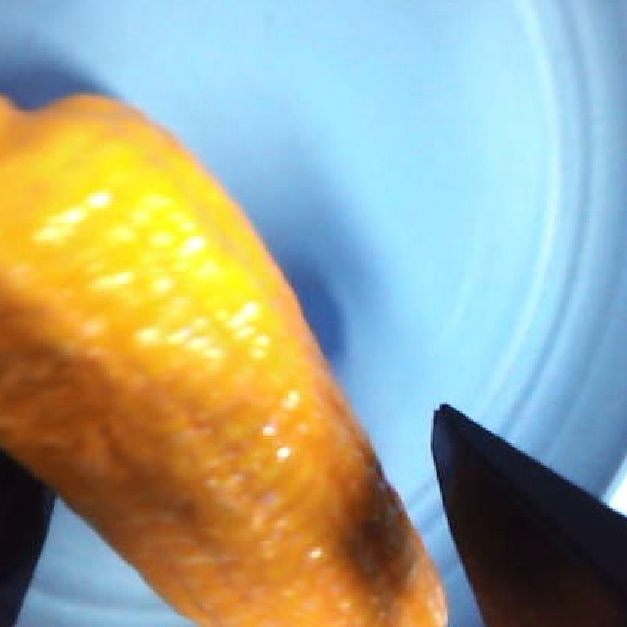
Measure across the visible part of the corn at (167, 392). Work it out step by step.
Actual size ≈ 4.4 cm
Edge pixels: (62, 498), (283, 277)
Size in pixels = √((283 − 62)² + (498 − 277)²) = 313 px
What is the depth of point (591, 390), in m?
0.206
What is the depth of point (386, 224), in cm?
16.4
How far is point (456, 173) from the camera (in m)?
0.168
